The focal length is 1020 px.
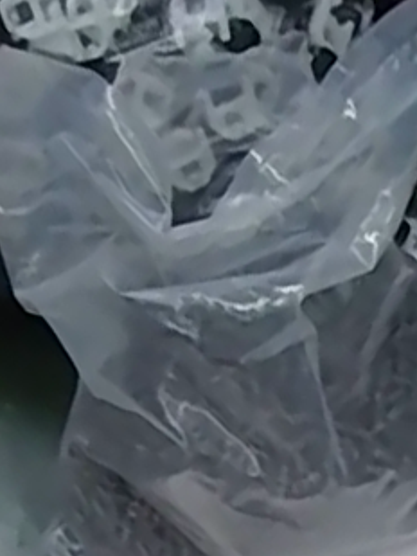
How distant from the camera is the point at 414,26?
33.9cm

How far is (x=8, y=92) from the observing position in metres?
0.40

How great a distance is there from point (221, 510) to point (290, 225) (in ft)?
0.31

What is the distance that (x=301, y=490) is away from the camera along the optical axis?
325 millimetres

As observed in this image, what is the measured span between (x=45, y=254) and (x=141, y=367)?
6.5cm

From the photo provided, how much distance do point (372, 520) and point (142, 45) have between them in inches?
7.76

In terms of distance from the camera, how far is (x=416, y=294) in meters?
0.38

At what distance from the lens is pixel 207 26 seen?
405 mm

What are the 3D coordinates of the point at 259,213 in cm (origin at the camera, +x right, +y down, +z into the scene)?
(1.6, -1.9, 31.3)

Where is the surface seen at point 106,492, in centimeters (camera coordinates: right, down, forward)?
(-3.6, 7.6, 36.0)

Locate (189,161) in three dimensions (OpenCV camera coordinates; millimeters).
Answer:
(-7, -45, 415)

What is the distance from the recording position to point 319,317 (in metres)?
0.36

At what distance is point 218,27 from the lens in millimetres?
406

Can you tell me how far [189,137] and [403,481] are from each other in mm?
159

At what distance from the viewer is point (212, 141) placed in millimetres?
415

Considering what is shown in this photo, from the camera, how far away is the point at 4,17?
0.39 m

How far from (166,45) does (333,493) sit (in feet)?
0.60
